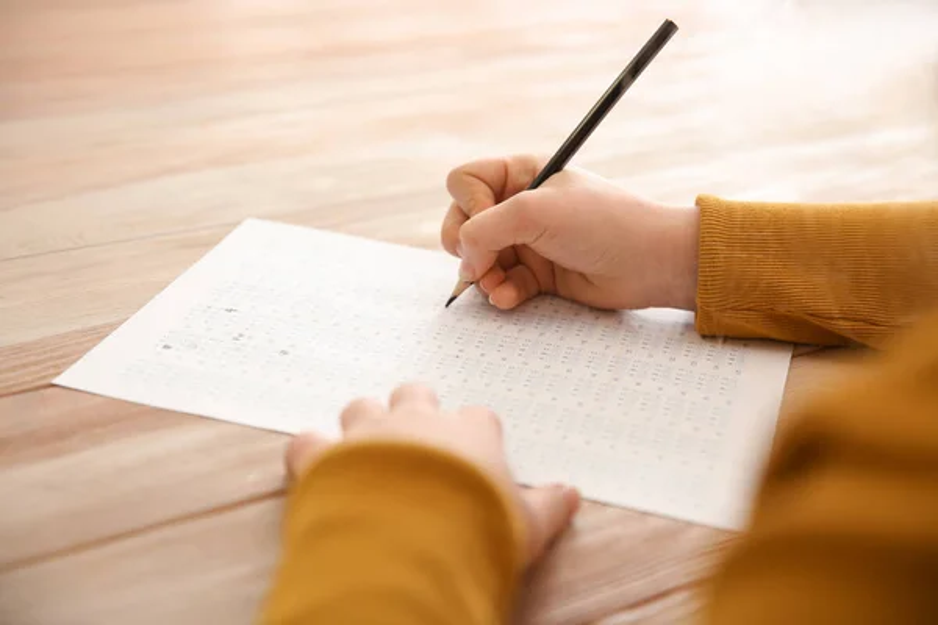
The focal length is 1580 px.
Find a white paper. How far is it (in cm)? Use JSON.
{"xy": [474, 352], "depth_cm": 68.6}
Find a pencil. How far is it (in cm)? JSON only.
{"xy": [596, 116], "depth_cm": 72.9}
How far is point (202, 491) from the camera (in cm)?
60.6
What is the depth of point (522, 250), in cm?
73.7
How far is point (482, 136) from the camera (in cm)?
91.1
